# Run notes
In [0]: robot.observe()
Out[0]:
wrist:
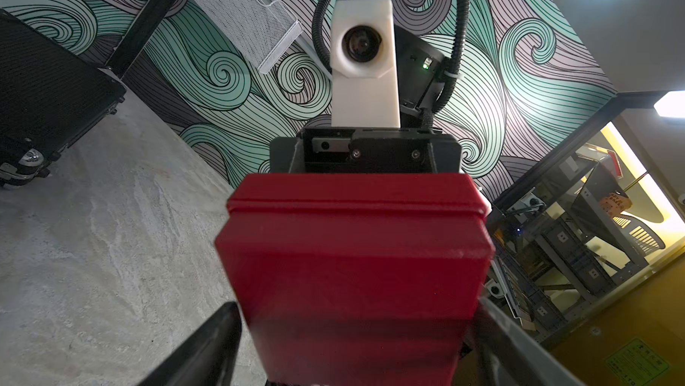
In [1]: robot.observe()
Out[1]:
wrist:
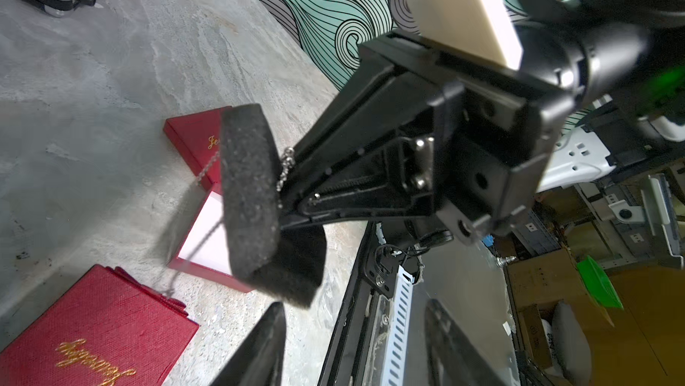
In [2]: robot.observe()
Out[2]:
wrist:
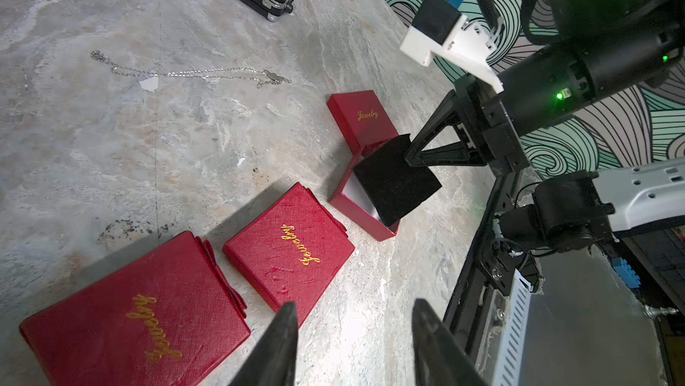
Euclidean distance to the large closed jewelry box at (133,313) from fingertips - 15.1 cm
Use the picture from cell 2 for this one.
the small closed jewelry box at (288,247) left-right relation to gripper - left
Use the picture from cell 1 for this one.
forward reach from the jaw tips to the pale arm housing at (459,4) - 4.0 cm
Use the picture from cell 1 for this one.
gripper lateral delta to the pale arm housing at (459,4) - right by 3.7 cm
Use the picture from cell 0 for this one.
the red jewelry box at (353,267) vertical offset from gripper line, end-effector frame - up by 2.3 cm
